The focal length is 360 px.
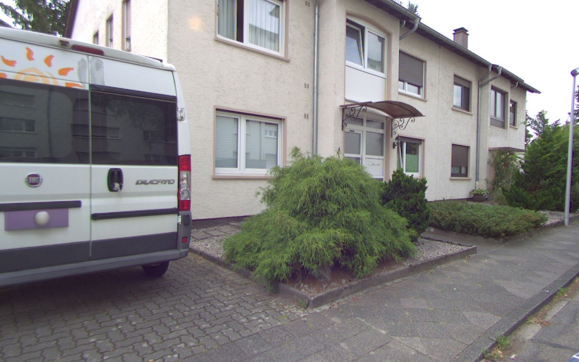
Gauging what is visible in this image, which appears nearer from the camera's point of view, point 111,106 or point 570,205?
point 111,106

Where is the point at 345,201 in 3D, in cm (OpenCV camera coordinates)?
(71, 26, 451)

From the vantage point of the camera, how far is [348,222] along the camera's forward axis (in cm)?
442

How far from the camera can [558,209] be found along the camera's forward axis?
496 inches

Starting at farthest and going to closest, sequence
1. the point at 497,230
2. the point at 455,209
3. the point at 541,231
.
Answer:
the point at 541,231, the point at 455,209, the point at 497,230

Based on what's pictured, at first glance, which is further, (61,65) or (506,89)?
(506,89)

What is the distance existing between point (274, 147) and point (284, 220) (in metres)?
4.62

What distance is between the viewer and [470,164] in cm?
1546

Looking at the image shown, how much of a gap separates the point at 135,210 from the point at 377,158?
7718 mm

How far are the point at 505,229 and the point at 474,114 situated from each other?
9.71 metres

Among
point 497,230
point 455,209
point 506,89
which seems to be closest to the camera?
point 497,230

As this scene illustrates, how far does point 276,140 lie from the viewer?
28.5 feet

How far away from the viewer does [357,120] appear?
376 inches

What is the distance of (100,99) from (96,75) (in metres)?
0.23

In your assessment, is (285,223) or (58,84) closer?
(58,84)

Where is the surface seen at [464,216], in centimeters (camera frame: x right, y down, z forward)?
(389, 75, 780)

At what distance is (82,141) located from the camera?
332cm

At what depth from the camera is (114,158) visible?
351cm

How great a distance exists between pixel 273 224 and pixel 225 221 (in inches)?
135

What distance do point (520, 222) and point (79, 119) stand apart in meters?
8.14

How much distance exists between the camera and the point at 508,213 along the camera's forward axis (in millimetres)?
7898

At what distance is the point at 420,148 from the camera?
42.6 ft

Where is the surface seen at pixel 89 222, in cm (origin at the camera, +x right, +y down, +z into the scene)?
(-190, 38, 343)
